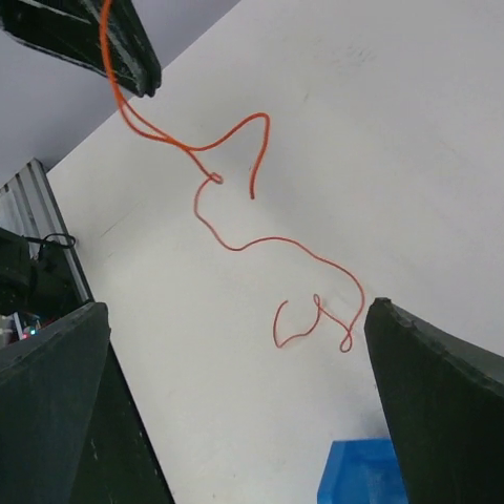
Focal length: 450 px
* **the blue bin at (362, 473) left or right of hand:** Right
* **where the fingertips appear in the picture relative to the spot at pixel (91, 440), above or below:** Above
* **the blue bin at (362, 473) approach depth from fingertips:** 1.8 centimeters
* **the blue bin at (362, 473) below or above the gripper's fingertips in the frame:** Below
